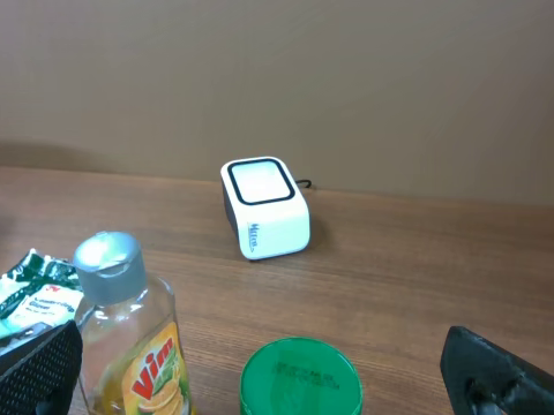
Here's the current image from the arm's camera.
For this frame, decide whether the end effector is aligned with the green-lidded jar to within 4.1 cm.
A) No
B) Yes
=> A
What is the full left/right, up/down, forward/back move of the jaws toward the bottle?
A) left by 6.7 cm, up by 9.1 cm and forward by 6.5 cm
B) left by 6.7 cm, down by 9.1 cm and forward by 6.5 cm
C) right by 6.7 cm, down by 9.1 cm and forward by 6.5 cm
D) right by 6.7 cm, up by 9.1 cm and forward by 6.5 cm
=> B
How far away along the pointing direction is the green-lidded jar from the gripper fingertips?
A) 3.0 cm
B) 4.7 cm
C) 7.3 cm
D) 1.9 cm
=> C
